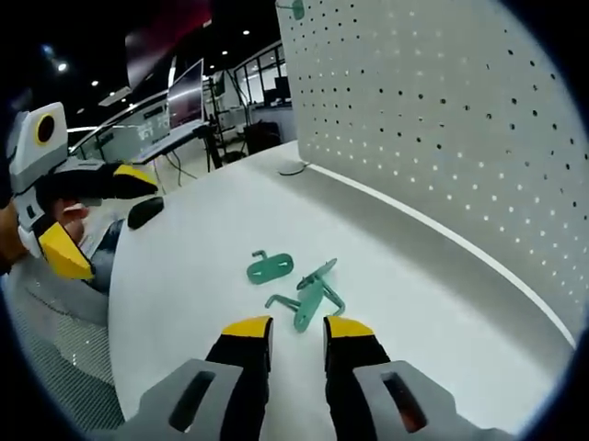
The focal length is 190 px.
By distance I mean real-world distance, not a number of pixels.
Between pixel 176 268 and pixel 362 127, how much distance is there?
0.304 metres

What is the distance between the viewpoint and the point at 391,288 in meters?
0.156

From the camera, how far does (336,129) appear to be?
26.4 cm

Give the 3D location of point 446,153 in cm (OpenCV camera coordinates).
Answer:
(15.6, -7.7, 14.8)

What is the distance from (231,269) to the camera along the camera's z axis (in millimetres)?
198

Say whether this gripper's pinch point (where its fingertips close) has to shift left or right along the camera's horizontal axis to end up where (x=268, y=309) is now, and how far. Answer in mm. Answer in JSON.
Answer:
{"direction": "left", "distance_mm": 37}

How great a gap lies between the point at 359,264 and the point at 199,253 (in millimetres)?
191

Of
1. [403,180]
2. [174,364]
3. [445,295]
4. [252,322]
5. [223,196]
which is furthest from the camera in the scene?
[223,196]

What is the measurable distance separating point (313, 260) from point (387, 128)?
18.0 centimetres

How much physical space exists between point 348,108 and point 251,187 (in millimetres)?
212

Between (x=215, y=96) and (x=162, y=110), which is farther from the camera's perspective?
(x=162, y=110)

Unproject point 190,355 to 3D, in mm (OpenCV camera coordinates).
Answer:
(-94, 112, 124)

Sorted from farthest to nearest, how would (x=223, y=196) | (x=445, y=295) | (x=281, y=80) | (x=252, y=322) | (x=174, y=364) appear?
(x=281, y=80), (x=223, y=196), (x=445, y=295), (x=174, y=364), (x=252, y=322)

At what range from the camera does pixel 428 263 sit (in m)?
0.167

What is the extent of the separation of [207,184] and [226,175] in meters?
0.048

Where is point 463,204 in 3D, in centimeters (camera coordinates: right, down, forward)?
(18.2, -2.5, 15.5)

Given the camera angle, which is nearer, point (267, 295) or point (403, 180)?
point (267, 295)

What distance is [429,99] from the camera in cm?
13.0

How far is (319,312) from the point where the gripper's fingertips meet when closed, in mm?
29

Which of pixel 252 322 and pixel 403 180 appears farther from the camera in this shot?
pixel 403 180

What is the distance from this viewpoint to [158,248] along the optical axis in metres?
0.243

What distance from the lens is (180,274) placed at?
200 millimetres

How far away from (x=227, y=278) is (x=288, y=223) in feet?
0.336

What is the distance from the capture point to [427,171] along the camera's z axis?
179 mm

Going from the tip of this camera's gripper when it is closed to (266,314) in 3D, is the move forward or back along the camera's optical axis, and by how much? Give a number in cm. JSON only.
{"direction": "forward", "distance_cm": 2.7}

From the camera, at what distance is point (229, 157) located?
2.988m

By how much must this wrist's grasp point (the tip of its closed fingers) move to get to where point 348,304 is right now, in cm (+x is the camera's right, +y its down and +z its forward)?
(3.2, 1.0, 2.5)
